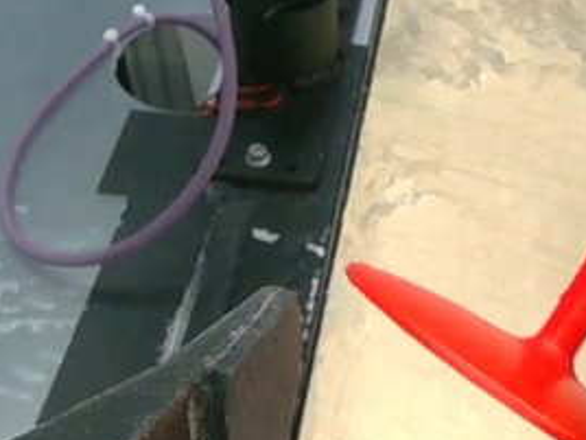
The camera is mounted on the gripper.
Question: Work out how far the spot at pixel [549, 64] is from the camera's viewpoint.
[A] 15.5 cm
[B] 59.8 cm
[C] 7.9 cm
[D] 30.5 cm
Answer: [B]

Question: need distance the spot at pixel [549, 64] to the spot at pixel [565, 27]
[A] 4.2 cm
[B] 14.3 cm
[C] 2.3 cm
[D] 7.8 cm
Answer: [A]

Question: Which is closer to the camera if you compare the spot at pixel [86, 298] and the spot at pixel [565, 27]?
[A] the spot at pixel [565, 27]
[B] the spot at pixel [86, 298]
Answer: [B]

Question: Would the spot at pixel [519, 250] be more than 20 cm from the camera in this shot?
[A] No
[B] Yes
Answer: [B]

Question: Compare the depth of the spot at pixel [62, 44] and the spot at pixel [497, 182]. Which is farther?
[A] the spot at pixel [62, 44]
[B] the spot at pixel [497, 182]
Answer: [A]

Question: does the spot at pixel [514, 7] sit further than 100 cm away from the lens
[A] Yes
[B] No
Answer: [B]

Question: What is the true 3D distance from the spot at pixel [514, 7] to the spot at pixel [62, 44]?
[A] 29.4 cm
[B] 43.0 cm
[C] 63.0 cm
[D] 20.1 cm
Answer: [A]

